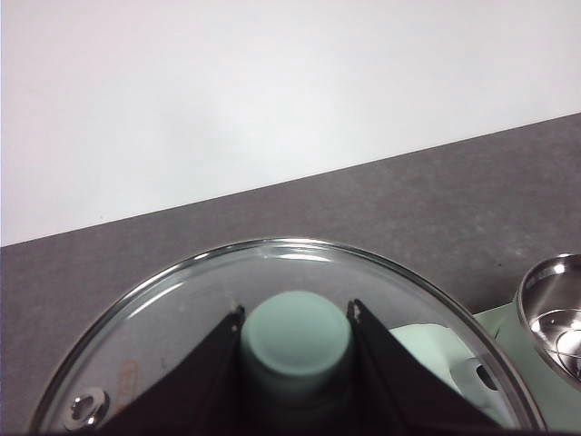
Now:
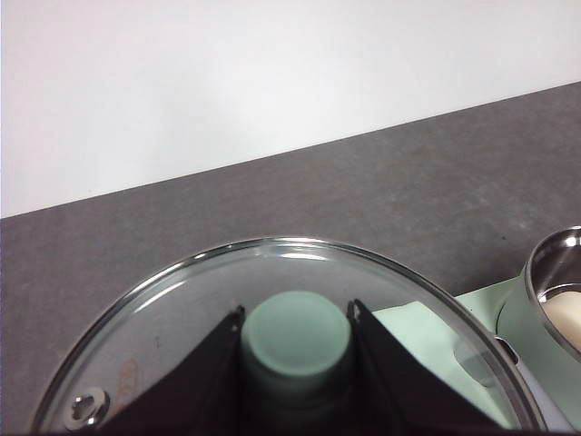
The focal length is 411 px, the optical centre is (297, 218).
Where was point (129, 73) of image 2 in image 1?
[143, 107]
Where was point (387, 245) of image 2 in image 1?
hidden
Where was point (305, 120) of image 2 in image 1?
[308, 150]
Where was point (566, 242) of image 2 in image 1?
[555, 269]
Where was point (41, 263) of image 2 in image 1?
[53, 287]
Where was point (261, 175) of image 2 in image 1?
[266, 203]
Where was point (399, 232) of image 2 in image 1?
[399, 258]
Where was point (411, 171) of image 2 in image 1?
[410, 199]
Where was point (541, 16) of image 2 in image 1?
[532, 54]
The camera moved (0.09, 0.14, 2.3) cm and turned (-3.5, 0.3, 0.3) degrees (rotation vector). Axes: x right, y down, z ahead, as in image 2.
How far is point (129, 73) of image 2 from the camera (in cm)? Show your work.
In image 1: (143, 107)
Lens distortion: small
Without the rotation = (143, 107) rotated by (3.5, -0.3, -0.3) degrees = (137, 80)
Shift in x = 137 - 129 = 8 px, too small to triangulate
Depth ≈ 55.0 cm
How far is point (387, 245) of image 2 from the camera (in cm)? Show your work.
In image 1: hidden, so can't triangulate
Depth ≈ 55.0 cm
